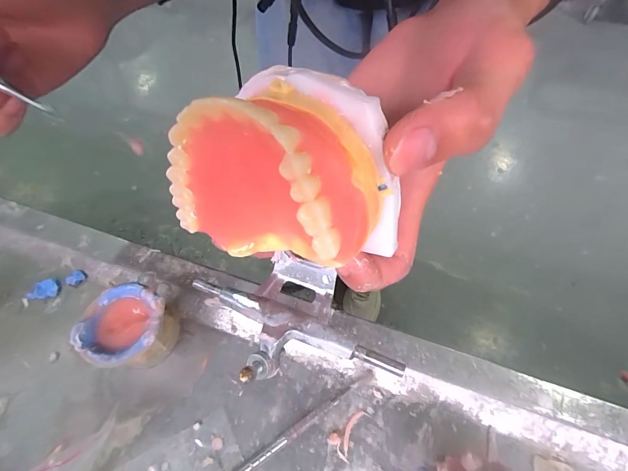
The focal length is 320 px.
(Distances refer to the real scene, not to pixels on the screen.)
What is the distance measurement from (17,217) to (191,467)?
0.738ft

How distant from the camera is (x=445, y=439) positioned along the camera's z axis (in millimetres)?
178

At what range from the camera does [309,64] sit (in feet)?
1.68

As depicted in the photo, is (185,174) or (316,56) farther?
(316,56)

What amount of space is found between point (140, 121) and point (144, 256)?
1200 mm

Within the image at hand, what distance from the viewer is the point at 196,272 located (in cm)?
22.4

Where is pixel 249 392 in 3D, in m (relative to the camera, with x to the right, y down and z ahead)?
(-0.038, 0.094, 0.192)

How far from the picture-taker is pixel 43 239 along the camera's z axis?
9.46 inches

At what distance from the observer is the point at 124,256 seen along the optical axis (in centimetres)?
22.8

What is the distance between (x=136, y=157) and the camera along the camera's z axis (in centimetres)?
117.6

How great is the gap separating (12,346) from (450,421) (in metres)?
0.28

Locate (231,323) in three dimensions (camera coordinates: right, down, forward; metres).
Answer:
(-0.054, 0.058, 0.209)

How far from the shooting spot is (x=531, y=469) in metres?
0.17

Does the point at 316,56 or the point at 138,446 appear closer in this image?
the point at 138,446

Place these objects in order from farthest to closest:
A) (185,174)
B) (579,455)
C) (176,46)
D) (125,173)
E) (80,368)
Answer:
(176,46) > (125,173) > (80,368) > (579,455) > (185,174)

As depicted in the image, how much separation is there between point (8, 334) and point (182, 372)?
4.86 inches

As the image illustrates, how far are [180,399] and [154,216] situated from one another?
1.09 m

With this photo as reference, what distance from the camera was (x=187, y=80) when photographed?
1.40 metres

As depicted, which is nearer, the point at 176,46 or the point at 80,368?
the point at 80,368

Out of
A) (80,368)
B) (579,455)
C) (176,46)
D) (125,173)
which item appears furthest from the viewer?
(176,46)

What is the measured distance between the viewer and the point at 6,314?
216 millimetres

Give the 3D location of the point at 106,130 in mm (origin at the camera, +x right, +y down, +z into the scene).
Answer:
(-728, -368, 1124)

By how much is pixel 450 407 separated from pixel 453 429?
11 mm
